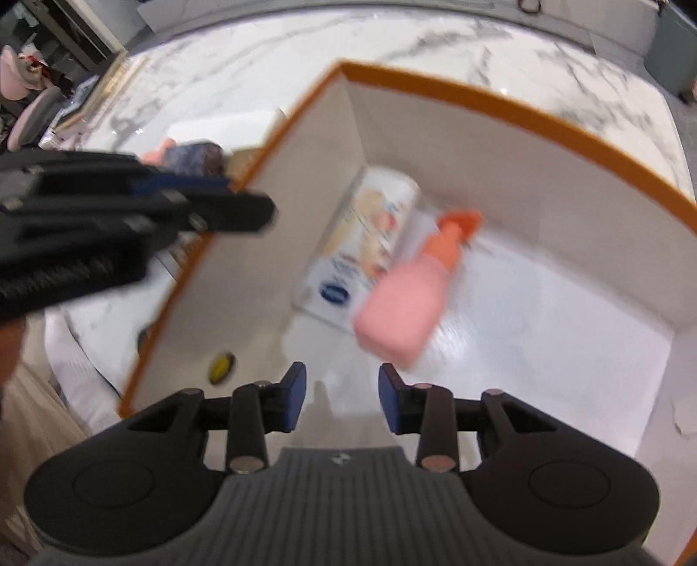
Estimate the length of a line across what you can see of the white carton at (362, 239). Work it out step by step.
Real size ≈ 10.7 cm
Edges: (318, 319), (401, 172)
Size in the image = √((401 − 318)² + (319 − 172)²) = 169 px
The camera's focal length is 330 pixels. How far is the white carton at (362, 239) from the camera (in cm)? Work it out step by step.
Depth = focal length × real size ÷ size in the image = 330 × 10.7 ÷ 169 = 20.9 cm
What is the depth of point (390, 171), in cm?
20.2
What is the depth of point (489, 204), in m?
0.185
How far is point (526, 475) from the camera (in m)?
0.047
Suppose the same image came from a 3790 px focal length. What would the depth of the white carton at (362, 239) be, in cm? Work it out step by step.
Depth = focal length × real size ÷ size in the image = 3790 × 10.7 ÷ 169 = 240.0 cm
